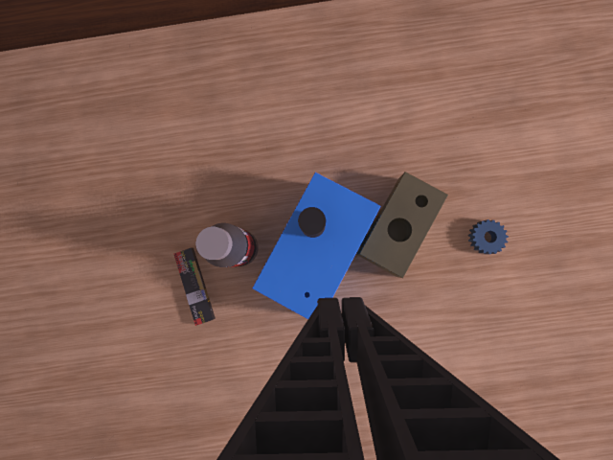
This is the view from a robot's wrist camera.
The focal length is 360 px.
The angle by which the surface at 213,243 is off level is 0°.
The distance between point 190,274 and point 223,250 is 5.0 in.
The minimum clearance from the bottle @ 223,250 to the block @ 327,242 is 0.9 in.
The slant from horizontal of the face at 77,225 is 0°.
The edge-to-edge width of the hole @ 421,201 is 0.6 in.
